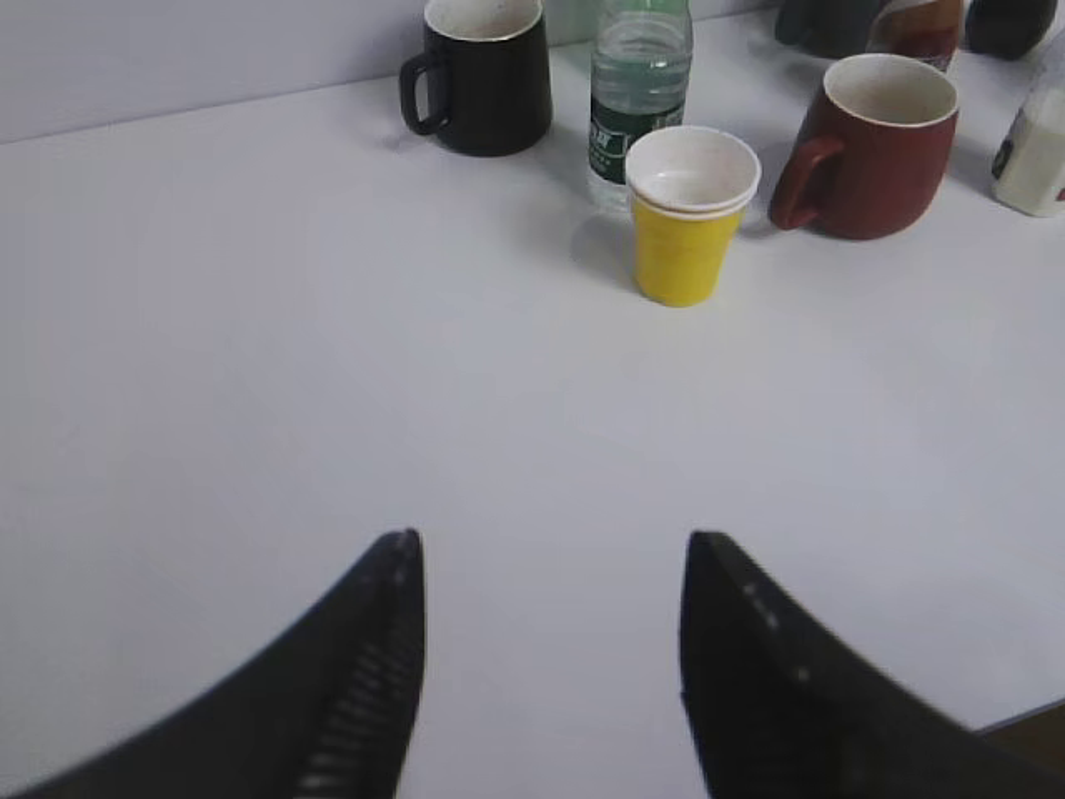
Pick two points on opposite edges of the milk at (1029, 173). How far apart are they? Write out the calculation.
Real size ≈ 7.1 cm
Endpoints: (1029, 100), (1029, 213)
Size in the image = 213 - 100 = 113 px
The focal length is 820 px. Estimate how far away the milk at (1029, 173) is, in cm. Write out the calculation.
Depth = focal length · real size / size in the image = 820 · 7.1 / 113 = 51.5 cm
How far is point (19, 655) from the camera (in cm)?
35.1
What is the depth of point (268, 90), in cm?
64.0
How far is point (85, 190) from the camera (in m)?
0.567
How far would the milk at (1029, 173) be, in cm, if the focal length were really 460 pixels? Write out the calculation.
Depth = focal length · real size / size in the image = 460 · 7.1 / 113 = 28.9 cm
